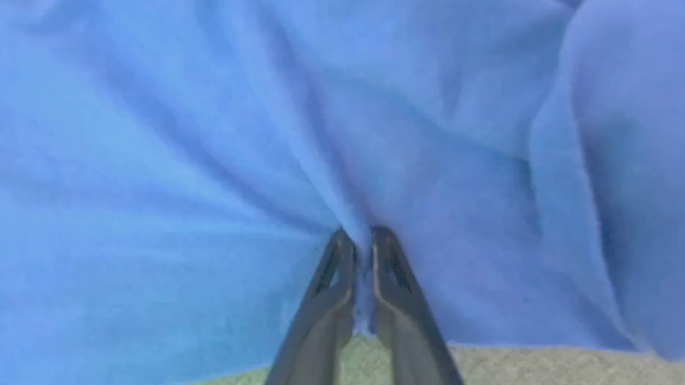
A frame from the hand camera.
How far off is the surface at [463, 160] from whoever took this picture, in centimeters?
9.8 cm
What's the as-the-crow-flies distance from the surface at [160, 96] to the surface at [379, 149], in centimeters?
6.4 cm
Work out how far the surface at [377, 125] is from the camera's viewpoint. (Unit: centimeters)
10.1 cm
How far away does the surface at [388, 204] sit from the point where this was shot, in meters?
0.102 m
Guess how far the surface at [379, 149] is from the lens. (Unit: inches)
4.0 in
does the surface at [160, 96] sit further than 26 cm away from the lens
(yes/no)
No
